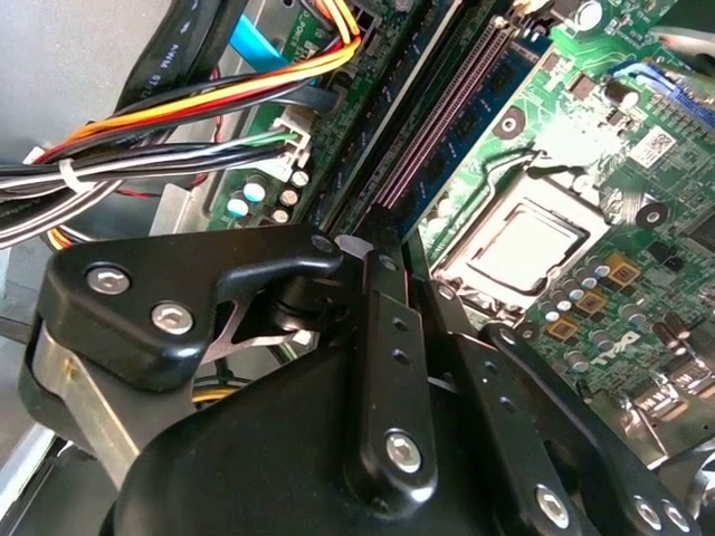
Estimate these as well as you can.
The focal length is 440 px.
Input: Who is nearer to the camera, point (564, 457) or point (213, 412)? Use a full sentence.
Output: Of point (564, 457) and point (213, 412), the one in front from the camera's view is point (213, 412).
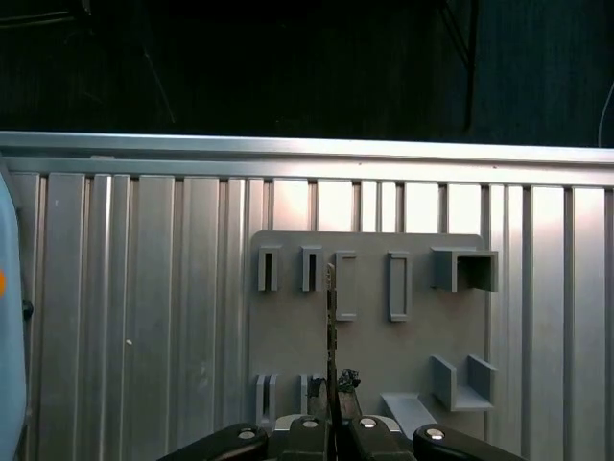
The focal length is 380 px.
Input: Who is nearer to the camera, point (526, 171) or point (554, 103)? Use a full sentence.
Output: Of point (526, 171) and point (554, 103), the one in front from the camera's view is point (526, 171).
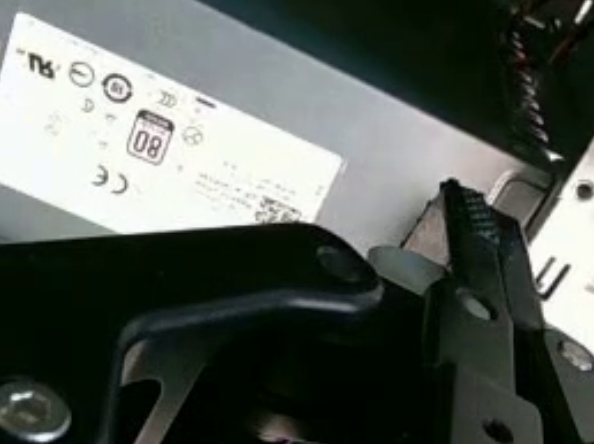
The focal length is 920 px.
Input: Who is nearer to the camera, point (457, 426) or point (314, 134)? Use a full sentence.
Output: Of point (457, 426) and point (314, 134), the one in front from the camera's view is point (457, 426).
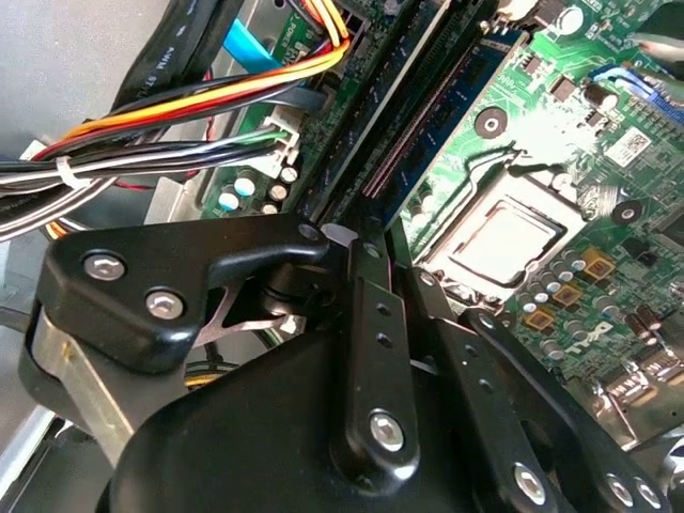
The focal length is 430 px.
Input: Who is nearer to the camera, point (88, 196) or point (446, 335)? Use a full sentence.
Output: Of point (88, 196) and point (446, 335), the one in front from the camera's view is point (446, 335).
